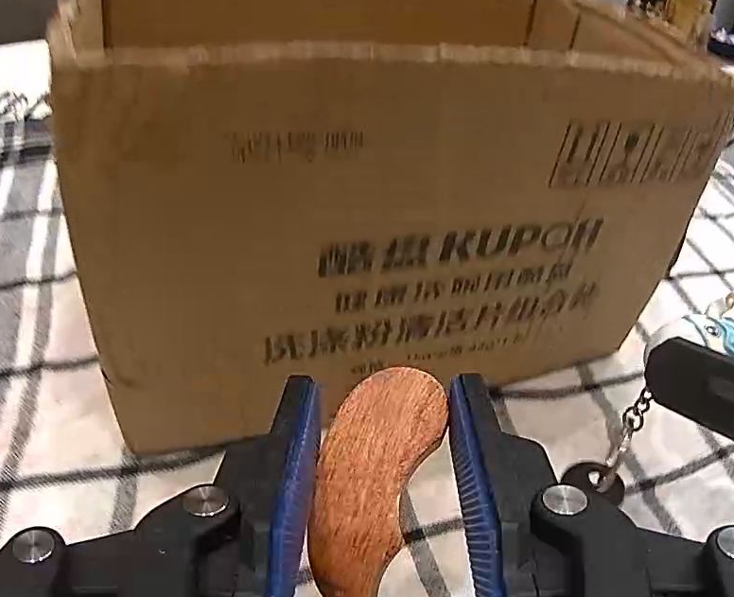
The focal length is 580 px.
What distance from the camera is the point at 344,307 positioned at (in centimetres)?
17.9

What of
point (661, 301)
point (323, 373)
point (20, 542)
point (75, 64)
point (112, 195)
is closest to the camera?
point (20, 542)

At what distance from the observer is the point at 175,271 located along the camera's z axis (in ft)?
0.484

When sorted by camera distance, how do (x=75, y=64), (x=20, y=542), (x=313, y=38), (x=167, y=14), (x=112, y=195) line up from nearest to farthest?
(x=20, y=542)
(x=75, y=64)
(x=112, y=195)
(x=167, y=14)
(x=313, y=38)

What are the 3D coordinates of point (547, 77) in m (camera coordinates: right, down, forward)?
(0.048, -0.058, 0.142)

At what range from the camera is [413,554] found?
0.195 meters

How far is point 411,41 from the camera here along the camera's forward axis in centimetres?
27.4

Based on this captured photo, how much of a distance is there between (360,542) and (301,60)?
101 mm

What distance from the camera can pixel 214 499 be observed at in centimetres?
8.4

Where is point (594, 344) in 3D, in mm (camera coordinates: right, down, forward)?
(106, 23, 257)

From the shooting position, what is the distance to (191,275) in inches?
5.92

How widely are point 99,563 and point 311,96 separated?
0.104 m

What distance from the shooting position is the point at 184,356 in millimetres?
171

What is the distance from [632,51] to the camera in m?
0.228

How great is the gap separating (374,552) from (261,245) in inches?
3.26

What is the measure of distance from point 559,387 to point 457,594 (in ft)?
0.372

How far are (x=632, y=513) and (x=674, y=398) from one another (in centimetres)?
10.6

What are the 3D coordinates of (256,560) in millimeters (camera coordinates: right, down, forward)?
(-16, 38, 77)

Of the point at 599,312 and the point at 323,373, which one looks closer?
the point at 323,373

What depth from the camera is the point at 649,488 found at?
0.222 metres

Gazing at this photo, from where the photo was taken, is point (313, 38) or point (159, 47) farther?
point (313, 38)

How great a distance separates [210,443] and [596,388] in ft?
0.577

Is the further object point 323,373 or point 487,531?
point 323,373
